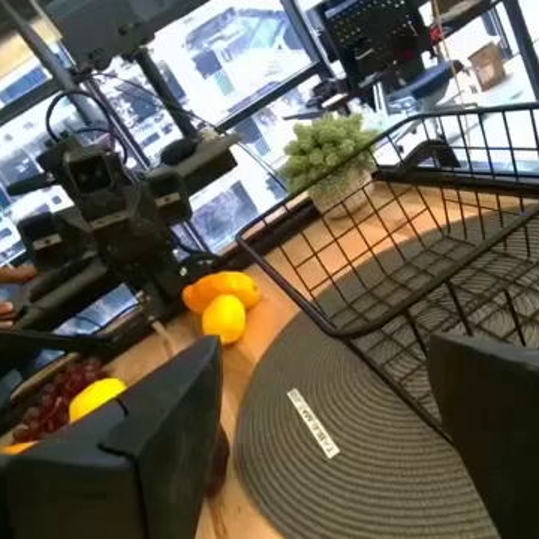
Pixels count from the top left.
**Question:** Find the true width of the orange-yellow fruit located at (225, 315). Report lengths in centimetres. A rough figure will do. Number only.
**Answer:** 5

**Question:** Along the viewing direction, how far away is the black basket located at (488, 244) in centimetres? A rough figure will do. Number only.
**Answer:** 24

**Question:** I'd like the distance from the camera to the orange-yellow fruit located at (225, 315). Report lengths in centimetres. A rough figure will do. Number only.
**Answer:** 56

